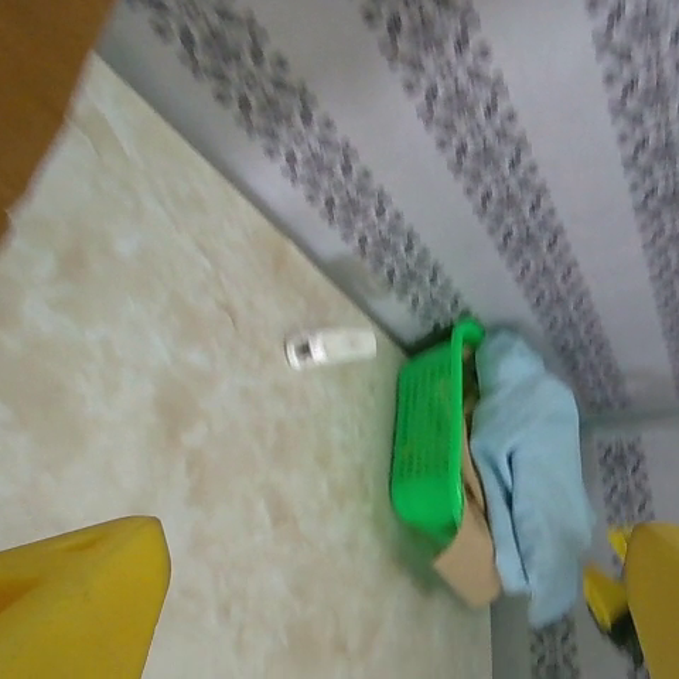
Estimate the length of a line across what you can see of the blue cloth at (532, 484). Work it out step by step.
Actual size ≈ 32.4 cm
Endpoints: (509, 331), (553, 620)
Size in the image = √((553 - 509)² + (620 - 331)²) = 292 px
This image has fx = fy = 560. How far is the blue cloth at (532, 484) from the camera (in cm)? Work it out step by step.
Distance = focal length · actual size / size in the image = 560 · 32.4 / 292 = 62.1 cm
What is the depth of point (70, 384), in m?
0.317
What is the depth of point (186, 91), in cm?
41.9
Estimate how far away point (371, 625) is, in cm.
53.4
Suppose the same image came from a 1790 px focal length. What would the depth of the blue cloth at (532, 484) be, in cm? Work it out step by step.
Distance = focal length · actual size / size in the image = 1790 · 32.4 / 292 = 198.6 cm
